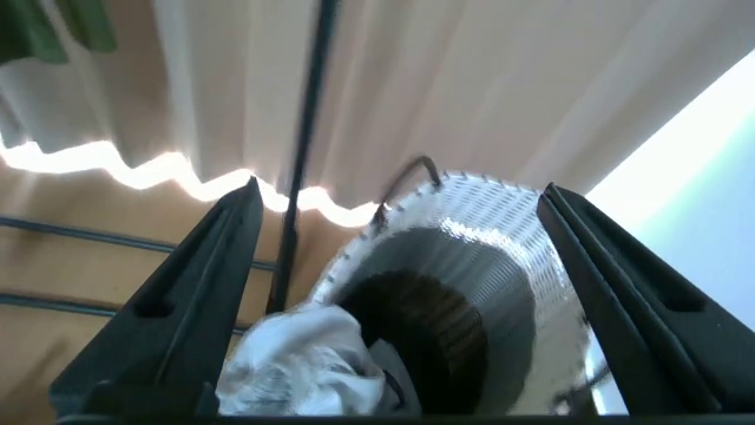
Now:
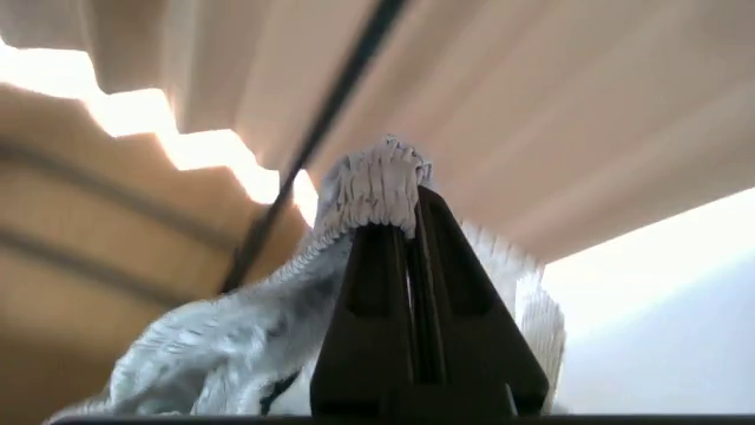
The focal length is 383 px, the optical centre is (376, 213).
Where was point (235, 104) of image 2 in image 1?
[241, 148]
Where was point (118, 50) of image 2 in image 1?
[132, 128]
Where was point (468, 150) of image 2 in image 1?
[460, 116]
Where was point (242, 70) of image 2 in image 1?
[239, 110]
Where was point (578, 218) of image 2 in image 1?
[587, 149]
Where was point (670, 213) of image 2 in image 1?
[672, 113]
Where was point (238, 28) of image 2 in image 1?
[226, 73]
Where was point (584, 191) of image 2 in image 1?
[582, 120]
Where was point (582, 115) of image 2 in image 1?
[550, 46]
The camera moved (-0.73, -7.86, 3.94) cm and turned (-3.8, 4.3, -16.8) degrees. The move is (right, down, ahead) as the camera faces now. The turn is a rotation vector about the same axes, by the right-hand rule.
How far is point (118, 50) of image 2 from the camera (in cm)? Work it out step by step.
In image 1: (132, 128)
Lens distortion: small
With the camera's turn undone = (132, 128) rotated by (3.8, -4.3, 16.8) degrees = (126, 19)
Parallax in y = 19 - 50 = -31 px
Pixels from centre = 19 - 213 = -194 px
Depth = (focal length * move down - pixels from centre * move ahead) / parallax = (383 * (-7.86) - (-194) * 3.94) / (-31) = (-3010.38 - (-764.36)) / (-31) = -2246.02 / (-31) = 72.5 cm
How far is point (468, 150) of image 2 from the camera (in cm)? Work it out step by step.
In image 1: (460, 116)
Lens distortion: small
With the camera's turn undone = (460, 116) rotated by (3.8, -4.3, 16.8) degrees = (460, 115)
Parallax in y = 115 - 150 = -35 px
Pixels from centre = 115 - 213 = -98 px
Depth = (focal length * move down - pixels from centre * move ahead) / parallax = (383 * (-7.86) - (-98) * 3.94) / (-35) = (-3010.38 - (-386.12)) / (-35) = -2624.26 / (-35) = 75.0 cm
